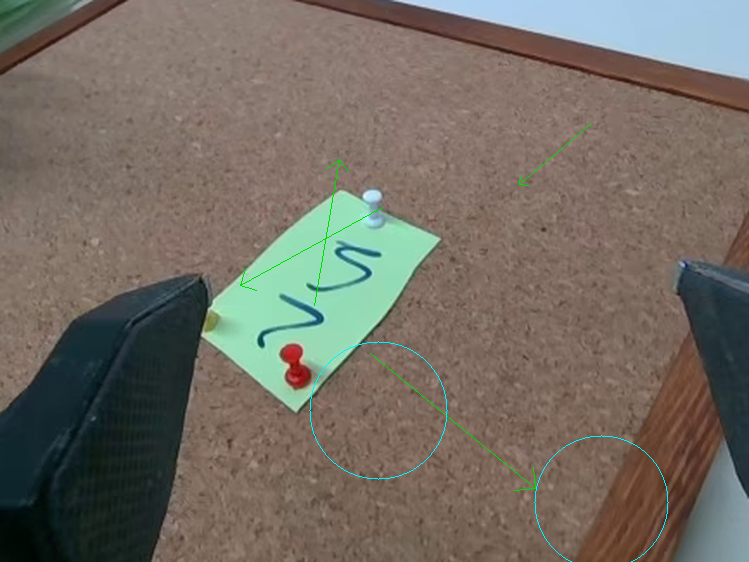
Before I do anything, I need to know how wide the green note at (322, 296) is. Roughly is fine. It measures about 7 cm.
